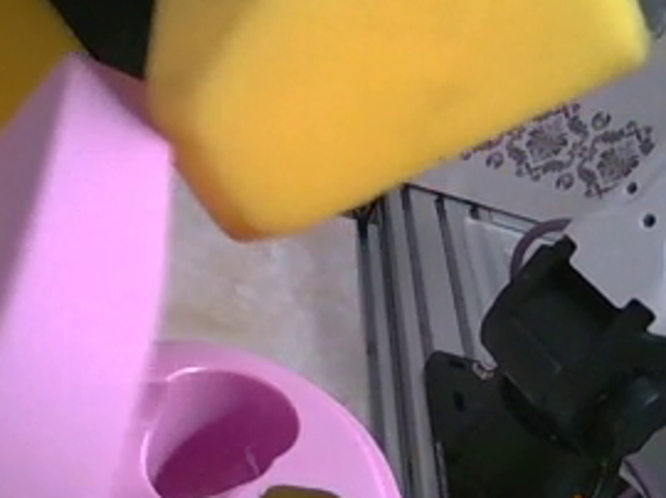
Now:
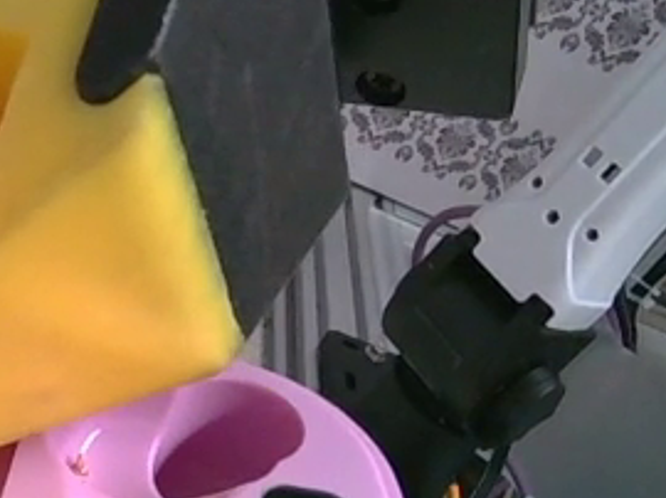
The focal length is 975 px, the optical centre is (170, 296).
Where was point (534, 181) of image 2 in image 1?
[628, 186]
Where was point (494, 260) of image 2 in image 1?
[591, 268]
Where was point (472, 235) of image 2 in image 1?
[567, 245]
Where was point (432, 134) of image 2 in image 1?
[522, 138]
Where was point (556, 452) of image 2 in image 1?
out of view
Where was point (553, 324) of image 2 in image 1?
[655, 329]
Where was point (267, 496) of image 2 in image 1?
moved
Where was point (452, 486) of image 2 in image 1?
out of view
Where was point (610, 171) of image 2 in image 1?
out of view
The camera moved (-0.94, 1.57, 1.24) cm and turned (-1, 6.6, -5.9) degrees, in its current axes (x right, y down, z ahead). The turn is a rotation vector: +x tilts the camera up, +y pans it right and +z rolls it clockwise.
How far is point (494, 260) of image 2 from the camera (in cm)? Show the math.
Same point in image 1: (591, 268)
Lens distortion: small
With the camera's turn undone = (591, 268) rotated by (1, -6.6, 5.9) degrees = (465, 289)
Parallax in x = 465 - 494 = -29 px
Pixels from centre = 465 - 170 = 295 px
Depth = (focal length · move right - pixels from centre · move ahead) / parallax = (975 · (-0.94) - 295 · 1.24) / (-29) = (-916.5 - 365.8) / (-29) = -1282.3 / (-29) = 44.2 cm
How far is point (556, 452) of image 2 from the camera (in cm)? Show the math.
Same point in image 1: out of view, so can't triangulate
Depth by eye ≈ 63.3 cm
